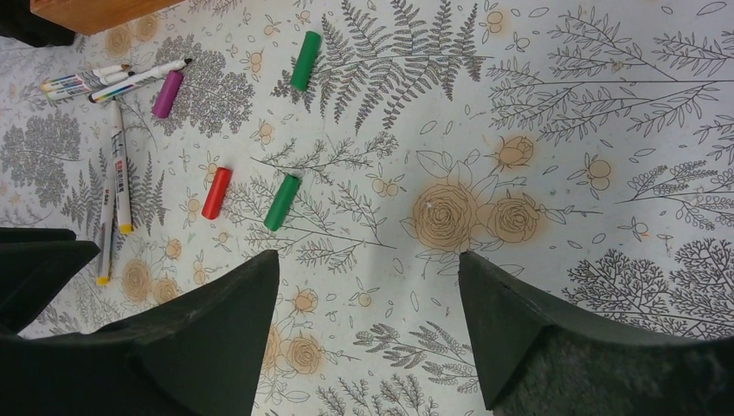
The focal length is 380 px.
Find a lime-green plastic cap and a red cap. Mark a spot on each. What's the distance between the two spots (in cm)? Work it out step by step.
Lime-green plastic cap: at (312, 41), depth: about 26.9 cm
Red cap: at (209, 211), depth: about 29.9 cm
Difference across the image: about 15.0 cm
Depth difference = 29.9 - 26.9 = 3.0 cm
Total distance = sqrt(difference across the image^2 + depth difference^2) = sqrt(15.0^2 + 3.0^2) = 15.3 cm
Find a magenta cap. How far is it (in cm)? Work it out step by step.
Pixel: (166, 95)
Edge pixels: (158, 116), (177, 72)
Span in the image = sqrt((177 - 158)^2 + (116 - 72)^2) = 48 px
True span: about 4.2 cm
Depth = focal length * true span / span in the image = 380 * 4.2 / 48 = 33.2 cm
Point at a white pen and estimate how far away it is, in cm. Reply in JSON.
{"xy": [115, 126], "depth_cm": 36.3}
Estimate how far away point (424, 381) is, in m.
0.236
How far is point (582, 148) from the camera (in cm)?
20.6
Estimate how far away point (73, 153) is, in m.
0.390
